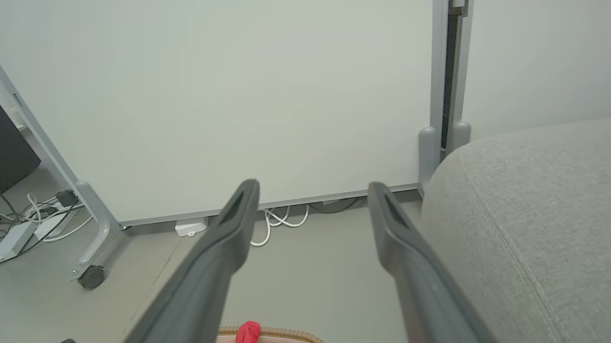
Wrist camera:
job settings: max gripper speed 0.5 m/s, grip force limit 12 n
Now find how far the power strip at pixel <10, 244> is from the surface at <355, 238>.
49.1 inches
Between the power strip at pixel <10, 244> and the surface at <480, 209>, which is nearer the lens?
the surface at <480, 209>
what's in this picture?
a robot gripper's two grey fingers reach over a grey floor, with a large white board on wheels, some cables and a grey upholstered piece around, and something red at the bottom edge.
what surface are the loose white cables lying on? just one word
floor
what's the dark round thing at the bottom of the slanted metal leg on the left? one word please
wheel
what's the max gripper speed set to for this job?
the max gripper speed is set to 0.5 m/s.
